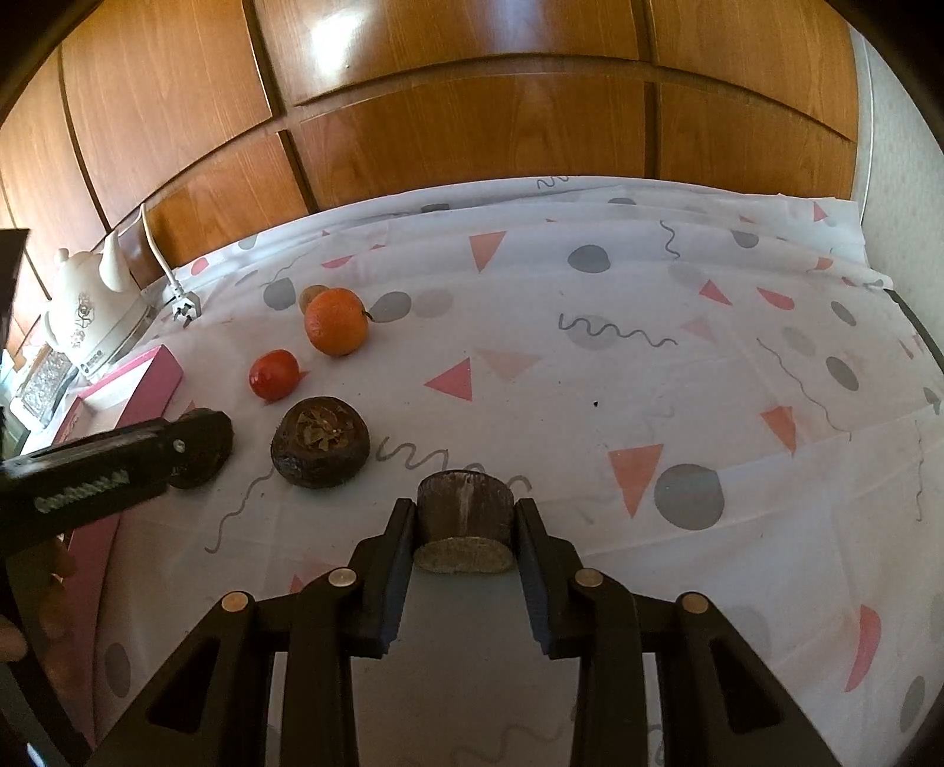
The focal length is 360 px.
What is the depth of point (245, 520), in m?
0.136
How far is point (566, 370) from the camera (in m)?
0.168
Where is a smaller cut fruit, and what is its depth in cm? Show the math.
Pixel: (464, 523)
Endpoints: (416, 521), (512, 522)
Span in the image = √((512 - 416)² + (522 - 521)²) = 96 px
Actual span ≈ 2.8 cm
Distance from the camera = focal length · actual span / span in the image = 360 · 2.8 / 96 = 10.5 cm
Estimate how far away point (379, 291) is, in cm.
23.8
